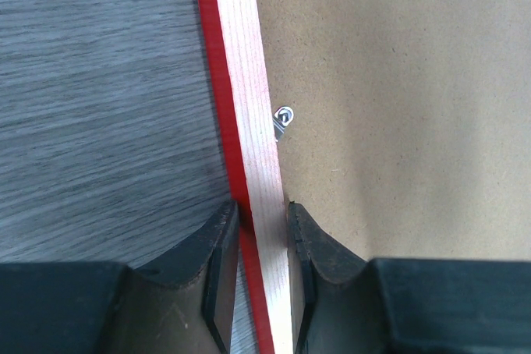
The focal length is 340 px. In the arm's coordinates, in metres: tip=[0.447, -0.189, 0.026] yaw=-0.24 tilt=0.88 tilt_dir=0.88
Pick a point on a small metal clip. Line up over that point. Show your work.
Small metal clip: pixel (284, 115)
Going straight down, the gripper lands at: (260, 209)
Offset right in the picture ≈ 0.012 m
Offset up in the picture ≈ 0.041 m
Picture right, in the arm's axes = (cos(yaw), sin(yaw)) = (cos(-0.24), sin(-0.24)) = (0.971, -0.238)
Picture up, in the arm's axes = (-sin(yaw), cos(yaw)) = (0.238, 0.971)
Move = offset right * picture right + offset up * picture up = 0.012 * (0.971, -0.238) + 0.041 * (0.238, 0.971) = (0.021, 0.037) m
Target = tip + move = (0.447, -0.189) + (0.021, 0.037) = (0.468, -0.152) m
Length of the move = sqrt(0.021^2 + 0.037^2) = 0.043 m
Lined up before the move (within 0.02 m)? 0.043 >= 0.02, so no
